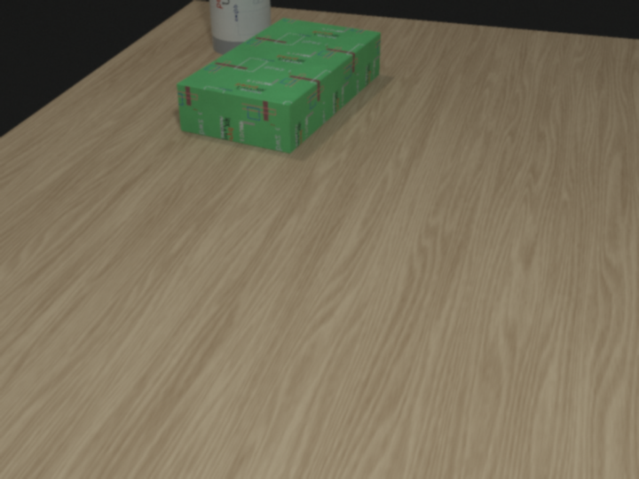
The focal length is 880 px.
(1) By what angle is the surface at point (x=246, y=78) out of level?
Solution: 0 degrees
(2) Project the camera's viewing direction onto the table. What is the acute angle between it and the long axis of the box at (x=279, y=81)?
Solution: 26 degrees
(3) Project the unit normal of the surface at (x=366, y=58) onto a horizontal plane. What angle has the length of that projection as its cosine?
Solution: 0 degrees
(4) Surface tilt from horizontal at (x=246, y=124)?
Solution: 90 degrees
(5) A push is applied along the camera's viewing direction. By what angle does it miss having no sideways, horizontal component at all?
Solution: 58 degrees
